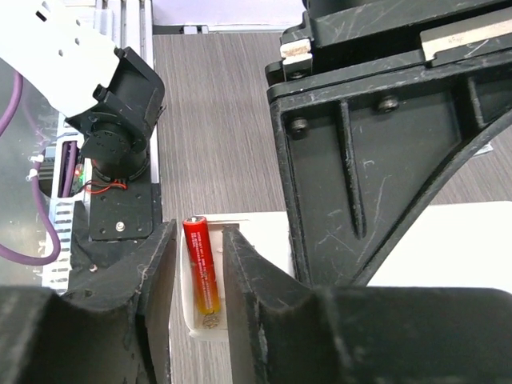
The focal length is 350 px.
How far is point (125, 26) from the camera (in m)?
0.54
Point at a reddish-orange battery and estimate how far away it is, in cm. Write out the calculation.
Location: (194, 224)
Edges: (194, 217), (210, 313)
Size in the image = √((210 − 194)² + (313 − 217)²) = 97 px
True size ≈ 4.2 cm
Depth = focal length × true size ÷ size in the image = 350 × 4.2 ÷ 97 = 15.2 cm
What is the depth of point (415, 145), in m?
0.12
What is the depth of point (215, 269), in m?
0.15
